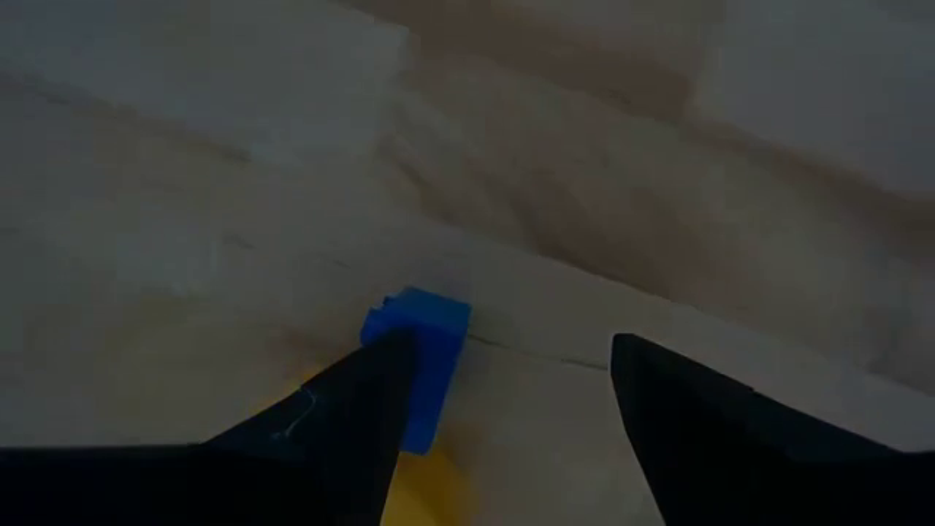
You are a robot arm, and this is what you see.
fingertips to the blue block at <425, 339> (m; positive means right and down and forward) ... -0.022, -0.001, +0.002
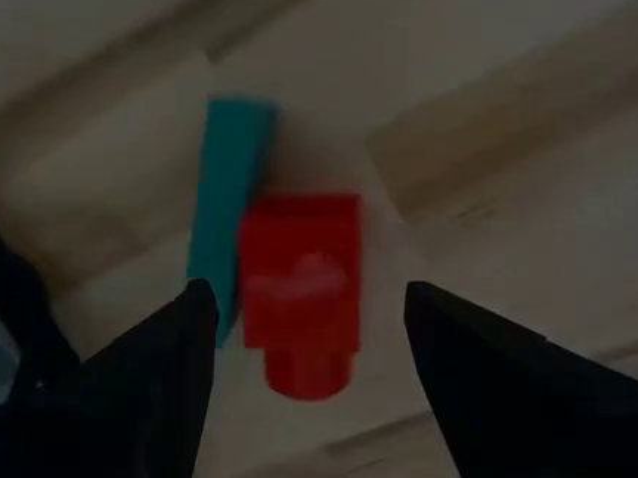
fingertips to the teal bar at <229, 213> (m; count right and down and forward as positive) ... -0.022, -0.011, +0.028
